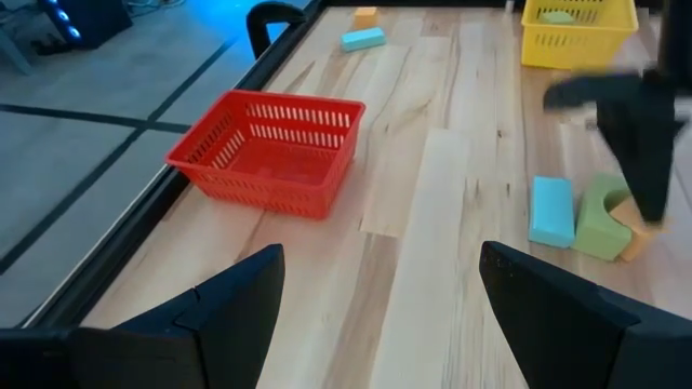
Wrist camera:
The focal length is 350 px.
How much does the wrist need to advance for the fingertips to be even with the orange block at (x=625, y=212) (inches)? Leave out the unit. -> 5.3
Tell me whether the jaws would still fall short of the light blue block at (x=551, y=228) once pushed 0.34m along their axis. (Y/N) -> N.
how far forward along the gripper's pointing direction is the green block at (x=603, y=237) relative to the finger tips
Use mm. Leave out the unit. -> 127
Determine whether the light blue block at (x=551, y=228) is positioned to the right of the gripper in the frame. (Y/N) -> Y.
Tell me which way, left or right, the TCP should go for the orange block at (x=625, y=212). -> right
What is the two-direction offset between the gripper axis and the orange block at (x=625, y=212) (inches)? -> 7.4 right; 1.5 down
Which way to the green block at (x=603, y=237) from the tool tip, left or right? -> right
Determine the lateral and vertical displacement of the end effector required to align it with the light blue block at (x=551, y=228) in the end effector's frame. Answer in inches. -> 5.6 right; 2.2 down
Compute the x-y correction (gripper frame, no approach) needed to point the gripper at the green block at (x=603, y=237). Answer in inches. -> 6.7 right; 2.2 down
